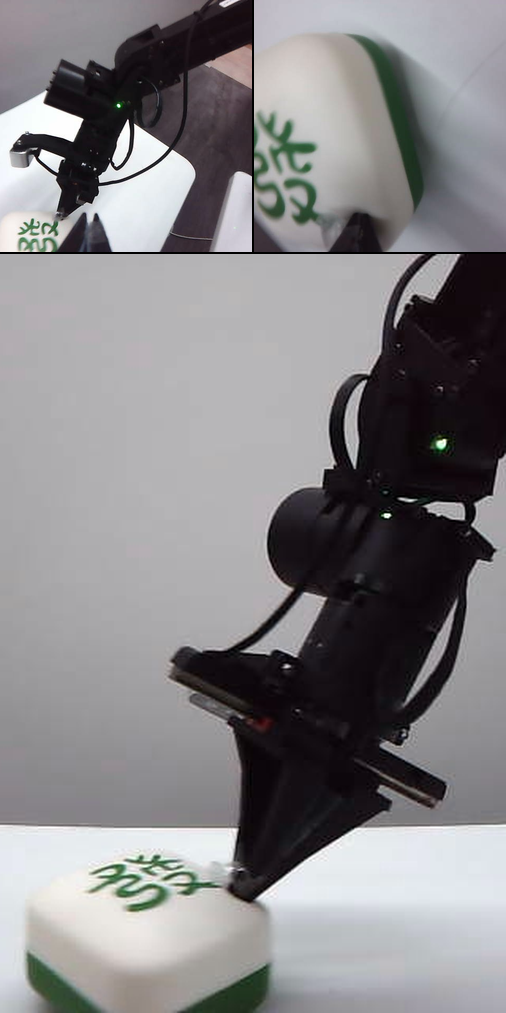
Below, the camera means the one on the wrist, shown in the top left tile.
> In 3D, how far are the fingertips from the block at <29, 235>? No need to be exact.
around 34 cm
